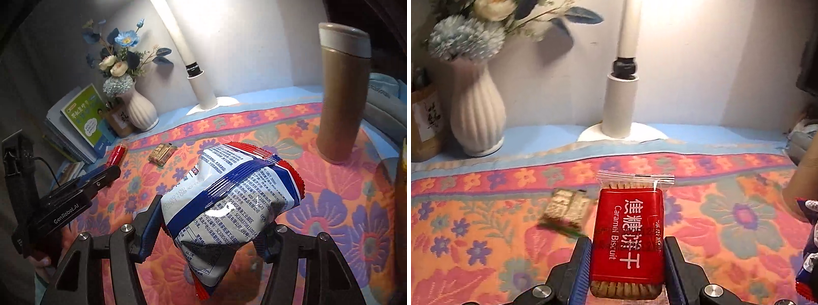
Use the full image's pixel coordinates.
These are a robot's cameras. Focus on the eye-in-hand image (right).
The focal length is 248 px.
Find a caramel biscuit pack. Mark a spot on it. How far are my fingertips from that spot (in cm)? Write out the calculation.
Where the fingertips would meet: at (621, 244), depth ≈ 13.1 cm
Caramel biscuit pack: at (627, 238), depth ≈ 11.8 cm
Forward = object depth - fingertip depth = 11.8 - 13.1 = -1.3 cm
Right of the fingertips ≈ 0.3 cm
Down from the fingertips ≈ -0.7 cm
Total distance = √(forward² + right² + down²) = √((-1.3)² + 0.3² + (-0.7)²) = 1.5 cm
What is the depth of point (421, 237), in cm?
21.0
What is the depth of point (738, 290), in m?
0.219
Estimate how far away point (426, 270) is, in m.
0.184
